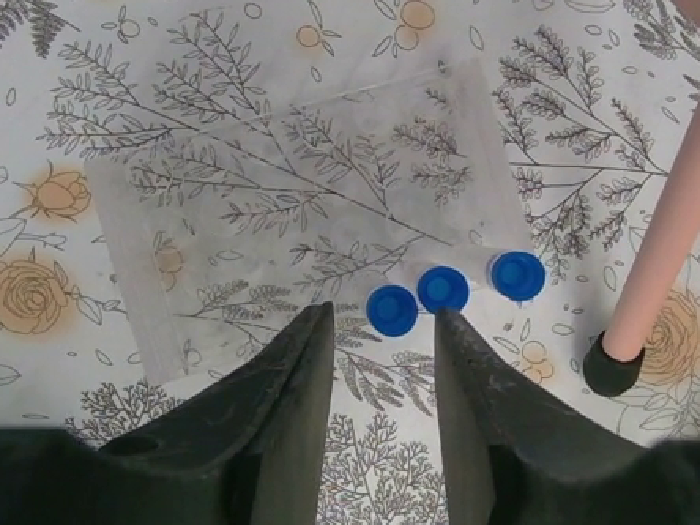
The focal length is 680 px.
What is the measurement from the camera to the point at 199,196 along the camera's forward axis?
25.1 centimetres

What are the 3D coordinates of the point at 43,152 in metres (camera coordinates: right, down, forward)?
(-0.110, -0.040, 0.249)

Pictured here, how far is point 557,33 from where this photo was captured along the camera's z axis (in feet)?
0.838

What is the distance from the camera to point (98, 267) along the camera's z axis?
0.251 meters

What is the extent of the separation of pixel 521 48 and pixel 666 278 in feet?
0.360

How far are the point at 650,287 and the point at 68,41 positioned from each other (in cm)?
21.7

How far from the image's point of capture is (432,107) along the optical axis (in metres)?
0.253

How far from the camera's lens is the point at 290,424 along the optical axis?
0.285 feet

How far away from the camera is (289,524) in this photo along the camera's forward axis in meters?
0.085

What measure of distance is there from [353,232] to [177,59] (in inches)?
3.57

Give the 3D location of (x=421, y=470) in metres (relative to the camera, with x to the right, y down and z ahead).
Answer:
(0.028, 0.079, 0.259)

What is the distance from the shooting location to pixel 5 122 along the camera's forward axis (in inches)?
9.77

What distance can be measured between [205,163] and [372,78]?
2.74 inches

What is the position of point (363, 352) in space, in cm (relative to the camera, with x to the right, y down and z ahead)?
(0.6, 3.4, 25.7)

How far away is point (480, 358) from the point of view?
10.9 centimetres

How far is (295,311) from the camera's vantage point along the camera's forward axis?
254 mm

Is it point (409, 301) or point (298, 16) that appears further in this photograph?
point (298, 16)

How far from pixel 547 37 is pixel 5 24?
20.1 centimetres

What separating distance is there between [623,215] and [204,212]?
0.161m

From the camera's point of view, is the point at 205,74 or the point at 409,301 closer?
the point at 409,301

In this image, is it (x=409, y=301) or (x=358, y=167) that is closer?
(x=409, y=301)
